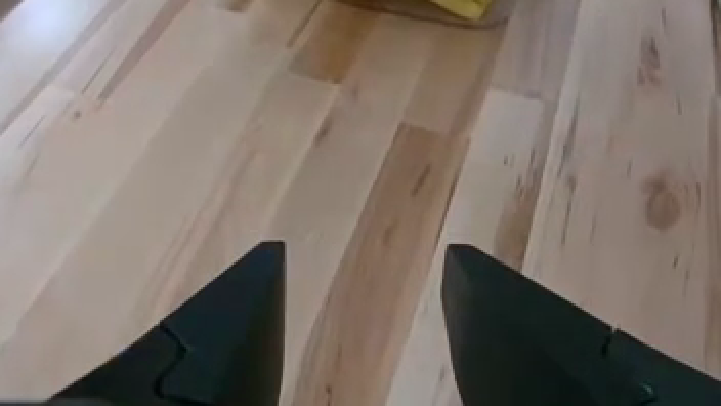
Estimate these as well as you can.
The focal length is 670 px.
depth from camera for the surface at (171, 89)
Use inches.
16.5 in

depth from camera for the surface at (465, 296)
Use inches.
3.6 in

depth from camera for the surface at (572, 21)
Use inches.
18.7 in

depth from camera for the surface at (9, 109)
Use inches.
15.9 in

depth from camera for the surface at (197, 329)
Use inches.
2.8 in

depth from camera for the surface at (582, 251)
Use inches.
14.1 in

